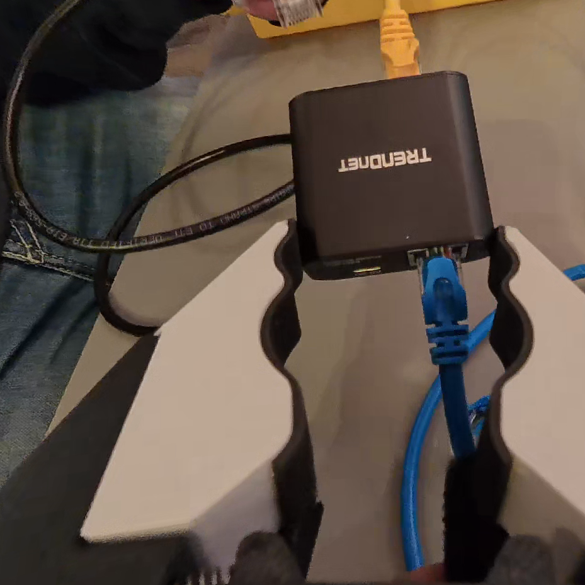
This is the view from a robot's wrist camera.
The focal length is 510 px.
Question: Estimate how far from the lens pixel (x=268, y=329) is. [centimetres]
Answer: about 9.8 centimetres

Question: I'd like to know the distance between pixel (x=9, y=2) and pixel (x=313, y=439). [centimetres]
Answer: about 32.5 centimetres

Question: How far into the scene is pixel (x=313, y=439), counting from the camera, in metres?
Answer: about 0.211 metres

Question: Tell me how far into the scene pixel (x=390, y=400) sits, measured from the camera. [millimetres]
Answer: about 207 millimetres

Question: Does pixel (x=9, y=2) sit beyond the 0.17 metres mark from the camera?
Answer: yep

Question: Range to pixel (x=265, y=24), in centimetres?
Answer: about 41.8 centimetres

